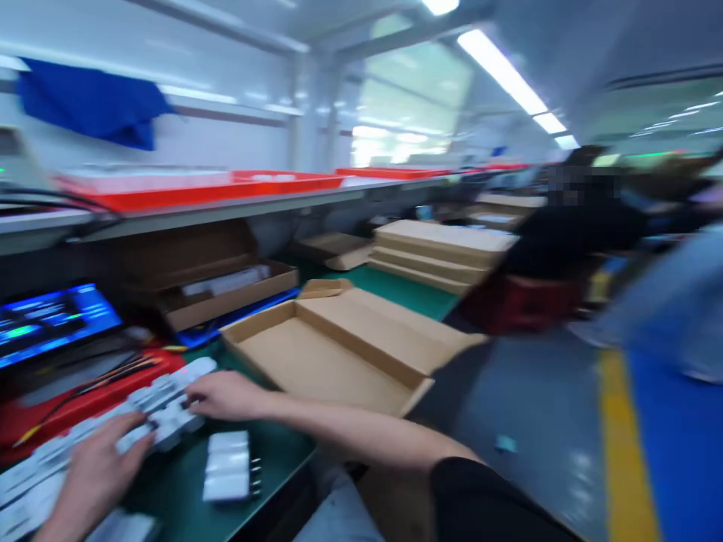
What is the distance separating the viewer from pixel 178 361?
465mm

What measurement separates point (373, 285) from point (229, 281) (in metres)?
0.56

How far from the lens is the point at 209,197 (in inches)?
15.49

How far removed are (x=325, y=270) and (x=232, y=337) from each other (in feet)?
1.97

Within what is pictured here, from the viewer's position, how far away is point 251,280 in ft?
2.67

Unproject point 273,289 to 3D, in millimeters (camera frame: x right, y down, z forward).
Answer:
(-268, 77, 709)

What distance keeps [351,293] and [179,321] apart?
0.56 m

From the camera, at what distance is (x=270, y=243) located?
3.368 feet

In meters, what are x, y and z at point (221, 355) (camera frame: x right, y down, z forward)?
(-0.337, 0.280, 0.519)

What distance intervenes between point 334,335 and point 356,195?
0.62m

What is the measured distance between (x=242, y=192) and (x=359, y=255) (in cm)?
76.5

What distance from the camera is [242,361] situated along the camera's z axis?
1.633 ft

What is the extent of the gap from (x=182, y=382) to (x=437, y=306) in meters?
0.84

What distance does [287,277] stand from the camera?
0.73 m

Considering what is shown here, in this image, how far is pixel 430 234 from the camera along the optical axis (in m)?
0.99

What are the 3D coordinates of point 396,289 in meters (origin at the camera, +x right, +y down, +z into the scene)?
(0.122, 0.095, 1.021)

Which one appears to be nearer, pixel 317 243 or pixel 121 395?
pixel 121 395

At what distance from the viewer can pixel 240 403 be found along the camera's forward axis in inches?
12.95

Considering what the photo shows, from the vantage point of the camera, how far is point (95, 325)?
0.38 metres
